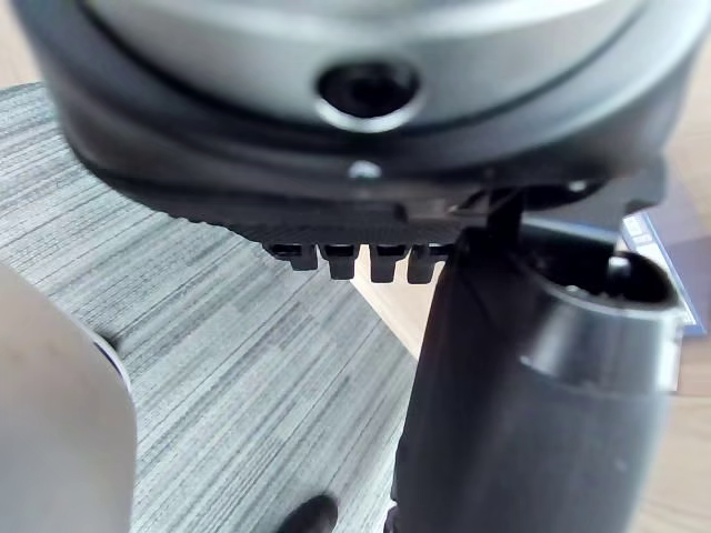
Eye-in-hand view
Q: Looking at this photo, what's the depth of the surface at (x=284, y=313)?
A: 63cm
Q: What's the 3D distance the surface at (x=246, y=434) to the blue folder at (x=667, y=239)?
A: 65cm
Q: what depth is the blue folder at (x=667, y=239) at
A: 38cm
